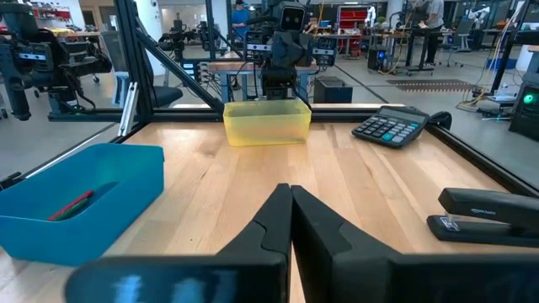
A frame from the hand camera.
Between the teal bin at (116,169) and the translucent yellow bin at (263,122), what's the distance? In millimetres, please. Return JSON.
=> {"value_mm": 287}
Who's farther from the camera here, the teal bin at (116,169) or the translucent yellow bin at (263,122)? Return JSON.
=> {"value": "translucent yellow bin"}
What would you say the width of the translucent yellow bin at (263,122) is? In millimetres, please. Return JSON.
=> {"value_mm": 181}
